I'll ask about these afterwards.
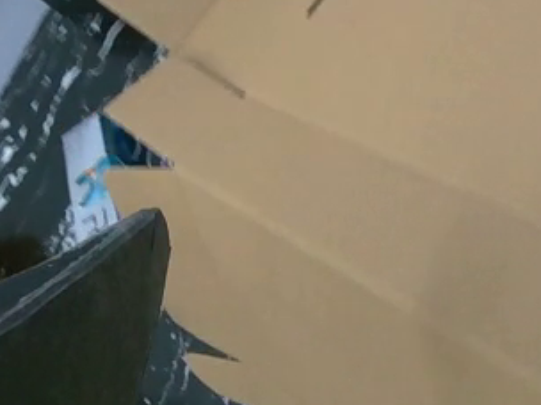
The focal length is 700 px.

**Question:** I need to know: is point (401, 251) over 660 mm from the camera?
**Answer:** Nope.

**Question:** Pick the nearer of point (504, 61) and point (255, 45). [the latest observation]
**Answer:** Point (504, 61).

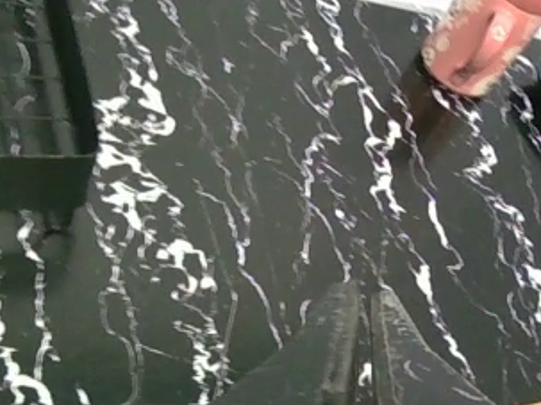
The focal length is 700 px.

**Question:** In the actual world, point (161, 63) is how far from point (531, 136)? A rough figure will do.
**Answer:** Around 387 mm.

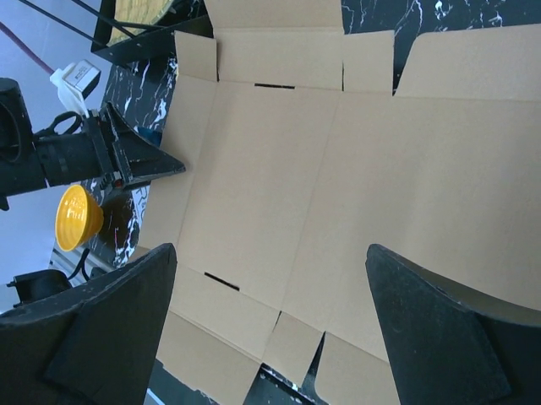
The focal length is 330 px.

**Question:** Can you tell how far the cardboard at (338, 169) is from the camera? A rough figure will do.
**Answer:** Around 357 mm.

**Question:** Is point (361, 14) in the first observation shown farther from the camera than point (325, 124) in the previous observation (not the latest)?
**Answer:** Nope.

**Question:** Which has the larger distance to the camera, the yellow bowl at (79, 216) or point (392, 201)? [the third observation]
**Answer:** The yellow bowl at (79, 216).

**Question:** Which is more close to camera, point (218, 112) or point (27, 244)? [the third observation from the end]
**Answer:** Point (218, 112).

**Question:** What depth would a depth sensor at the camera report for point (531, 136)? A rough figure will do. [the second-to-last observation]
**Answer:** Around 709 mm.

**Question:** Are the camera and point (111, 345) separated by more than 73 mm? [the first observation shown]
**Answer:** Yep.

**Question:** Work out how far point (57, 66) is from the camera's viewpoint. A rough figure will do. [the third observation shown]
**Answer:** Around 662 mm.

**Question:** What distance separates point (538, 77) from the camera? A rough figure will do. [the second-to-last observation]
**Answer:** Around 732 mm.

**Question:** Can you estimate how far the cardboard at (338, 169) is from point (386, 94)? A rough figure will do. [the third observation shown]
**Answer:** Around 90 mm.

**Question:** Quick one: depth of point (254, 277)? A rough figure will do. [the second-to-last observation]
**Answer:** Around 481 mm.

